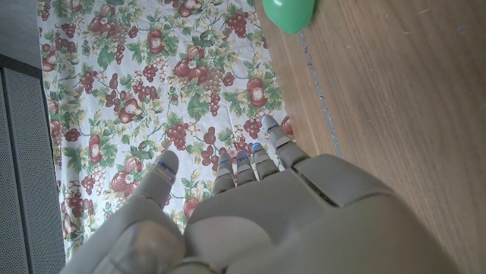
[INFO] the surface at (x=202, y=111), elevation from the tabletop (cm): 27.1
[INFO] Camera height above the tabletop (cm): 13.7
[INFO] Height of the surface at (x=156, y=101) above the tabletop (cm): 42.2
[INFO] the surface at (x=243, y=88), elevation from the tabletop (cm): 11.4
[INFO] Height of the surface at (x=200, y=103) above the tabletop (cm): 27.2
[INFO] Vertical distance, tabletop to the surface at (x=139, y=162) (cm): 52.1
